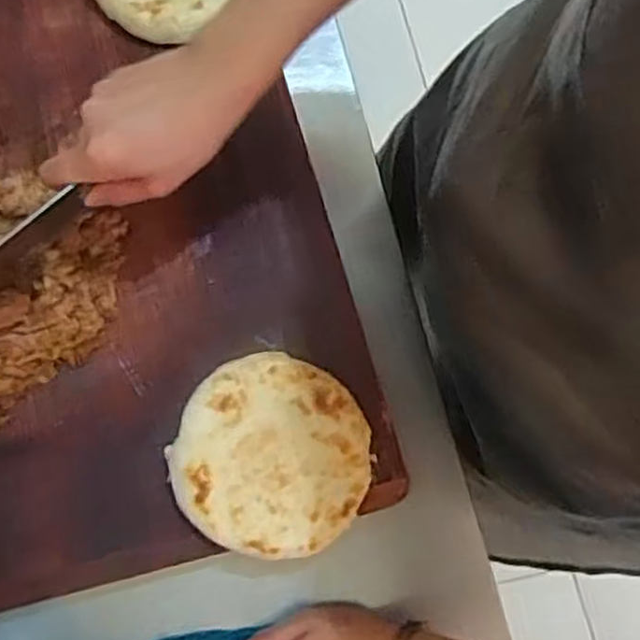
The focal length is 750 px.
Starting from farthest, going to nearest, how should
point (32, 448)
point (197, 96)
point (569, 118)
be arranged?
point (32, 448) > point (197, 96) > point (569, 118)

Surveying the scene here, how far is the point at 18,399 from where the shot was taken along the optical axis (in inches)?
18.68

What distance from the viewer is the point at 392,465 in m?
0.511

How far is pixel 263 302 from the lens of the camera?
20.32 inches

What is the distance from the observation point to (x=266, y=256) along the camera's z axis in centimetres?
52.4

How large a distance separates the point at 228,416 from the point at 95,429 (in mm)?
88

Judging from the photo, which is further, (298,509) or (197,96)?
(298,509)

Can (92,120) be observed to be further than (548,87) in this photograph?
Yes

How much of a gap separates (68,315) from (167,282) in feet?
0.230

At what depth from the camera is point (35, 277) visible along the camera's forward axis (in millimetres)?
478

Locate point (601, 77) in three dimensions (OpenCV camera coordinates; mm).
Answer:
(99, -88, 279)

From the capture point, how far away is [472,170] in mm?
397

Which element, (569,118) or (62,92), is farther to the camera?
(62,92)

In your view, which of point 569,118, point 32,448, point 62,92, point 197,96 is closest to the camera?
point 569,118

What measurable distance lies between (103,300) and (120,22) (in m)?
0.211

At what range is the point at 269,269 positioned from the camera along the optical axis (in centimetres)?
52.2

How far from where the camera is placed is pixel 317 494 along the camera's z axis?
481 mm

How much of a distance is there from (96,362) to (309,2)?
0.263 m

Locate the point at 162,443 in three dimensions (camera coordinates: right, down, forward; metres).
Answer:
(-0.104, 0.079, 0.487)

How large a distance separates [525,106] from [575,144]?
5.5 cm

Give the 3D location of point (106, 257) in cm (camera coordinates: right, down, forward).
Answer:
(-14.9, -4.4, 50.2)

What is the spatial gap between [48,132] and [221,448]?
0.257 m

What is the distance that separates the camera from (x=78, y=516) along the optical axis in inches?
18.42
